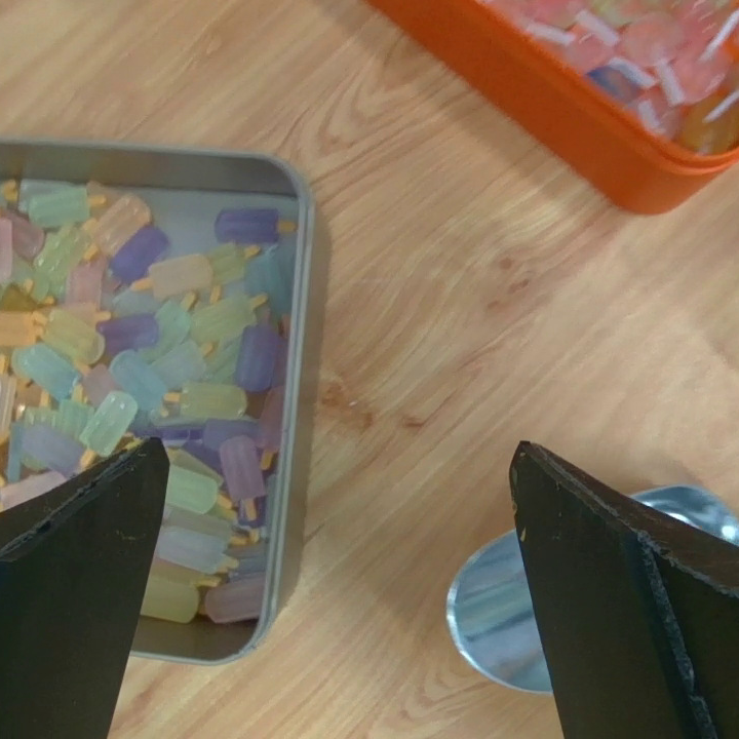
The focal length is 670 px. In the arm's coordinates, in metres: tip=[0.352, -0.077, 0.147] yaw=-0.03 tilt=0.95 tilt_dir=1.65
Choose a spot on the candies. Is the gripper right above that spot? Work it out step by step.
Candies: at (663, 54)
Where the gripper would land: (387, 442)
Offset right in the image ≈ 0.114 m
Offset up in the image ≈ 0.161 m
Image right, in the arm's axes = (cos(yaw), sin(yaw)) = (cos(-0.03), sin(-0.03)) = (1.000, -0.030)
Image up, in the arm's axes = (-sin(yaw), cos(yaw)) = (0.030, 1.000)
Move = offset right × image right + offset up × image up = 0.114 × (1.000, -0.030) + 0.161 × (0.030, 1.000) = (0.119, 0.158) m
New position = tip + move = (0.352, -0.077) + (0.119, 0.158) = (0.471, 0.081) m
Length of the move = √(0.119² + 0.158²) = 0.198 m
Lined up (within 0.02 m)? 0.198 ≥ 0.02, so no
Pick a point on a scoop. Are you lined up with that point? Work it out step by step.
Scoop: at (493, 609)
Where the gripper would land: (387, 442)
Offset right in the image ≈ 0.040 m
Offset up in the image ≈ -0.052 m
Image right, in the arm's axes = (cos(yaw), sin(yaw)) = (cos(-0.03), sin(-0.03)) = (1.000, -0.030)
Image up, in the arm's axes = (-sin(yaw), cos(yaw)) = (0.030, 1.000)
Move = offset right × image right + offset up × image up = 0.040 × (1.000, -0.030) + (-0.052) × (0.030, 1.000) = (0.038, -0.053) m
New position = tip + move = (0.352, -0.077) + (0.038, -0.053) = (0.390, -0.130) m
Length of the move = √(0.038² + (-0.053)²) = 0.065 m
Lined up (within 0.02 m)? 0.065 ≥ 0.02, so no
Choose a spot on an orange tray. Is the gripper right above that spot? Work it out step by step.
Orange tray: at (555, 115)
Where the gripper would land: (387, 442)
Offset right in the image ≈ 0.066 m
Offset up in the image ≈ 0.126 m
Image right, in the arm's axes = (cos(yaw), sin(yaw)) = (cos(-0.03), sin(-0.03)) = (1.000, -0.030)
Image up, in the arm's axes = (-sin(yaw), cos(yaw)) = (0.030, 1.000)
Move = offset right × image right + offset up × image up = 0.066 × (1.000, -0.030) + 0.126 × (0.030, 1.000) = (0.070, 0.124) m
New position = tip + move = (0.352, -0.077) + (0.070, 0.124) = (0.422, 0.047) m
Length of the move = √(0.070² + 0.124²) = 0.142 m
Lined up (within 0.02 m)? 0.142 ≥ 0.02, so no
